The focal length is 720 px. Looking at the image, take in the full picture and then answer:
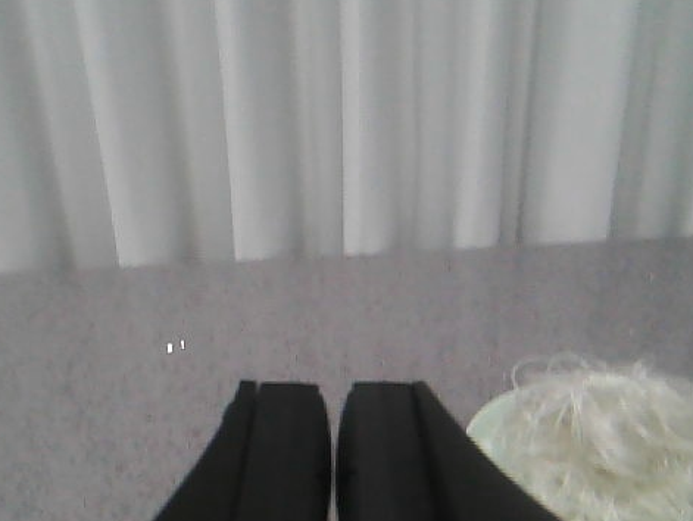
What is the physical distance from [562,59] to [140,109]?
44.4cm

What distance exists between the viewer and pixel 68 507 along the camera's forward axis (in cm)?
49.0

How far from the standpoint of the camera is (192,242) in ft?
2.75

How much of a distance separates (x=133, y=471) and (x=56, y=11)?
0.46m

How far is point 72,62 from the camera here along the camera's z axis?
72.9 cm

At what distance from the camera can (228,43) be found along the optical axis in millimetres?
715

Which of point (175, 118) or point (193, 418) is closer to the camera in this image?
point (193, 418)

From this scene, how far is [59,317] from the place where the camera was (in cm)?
72.0

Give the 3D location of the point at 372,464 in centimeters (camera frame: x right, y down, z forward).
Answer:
(0.3, 2.7, 9.5)

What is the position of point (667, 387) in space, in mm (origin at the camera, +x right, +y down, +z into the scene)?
(192, 76, 437)

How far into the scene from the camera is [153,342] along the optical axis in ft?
2.20

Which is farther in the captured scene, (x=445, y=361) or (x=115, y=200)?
(x=115, y=200)

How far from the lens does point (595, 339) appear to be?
0.65 m

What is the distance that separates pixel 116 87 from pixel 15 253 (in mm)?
234

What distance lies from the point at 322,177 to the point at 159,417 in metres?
0.34

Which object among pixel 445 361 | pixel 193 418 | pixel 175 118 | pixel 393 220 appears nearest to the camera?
pixel 193 418

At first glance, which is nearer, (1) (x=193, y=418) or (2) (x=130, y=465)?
(2) (x=130, y=465)

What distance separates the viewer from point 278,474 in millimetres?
90

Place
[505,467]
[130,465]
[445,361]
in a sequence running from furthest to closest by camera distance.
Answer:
[445,361], [130,465], [505,467]

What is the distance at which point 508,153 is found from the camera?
0.81m

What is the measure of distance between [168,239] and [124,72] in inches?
7.54

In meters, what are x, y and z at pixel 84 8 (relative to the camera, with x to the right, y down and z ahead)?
(-0.253, -0.243, 0.698)

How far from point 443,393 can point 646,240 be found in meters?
0.38
